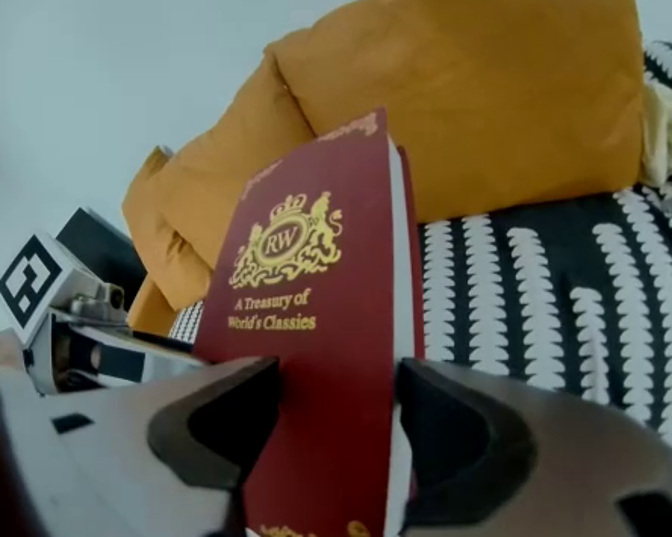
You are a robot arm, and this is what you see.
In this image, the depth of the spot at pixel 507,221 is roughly 295 millimetres.
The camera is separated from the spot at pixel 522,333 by 223 millimetres.
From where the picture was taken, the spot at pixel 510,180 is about 254 millimetres away.
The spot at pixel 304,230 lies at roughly 125 millimetres from the camera.
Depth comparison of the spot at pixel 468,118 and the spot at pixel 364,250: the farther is the spot at pixel 468,118.
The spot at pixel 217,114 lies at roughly 467 millimetres from the camera.
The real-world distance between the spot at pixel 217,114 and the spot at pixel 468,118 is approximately 568 millimetres.
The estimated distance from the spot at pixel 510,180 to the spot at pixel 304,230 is 305 millimetres.
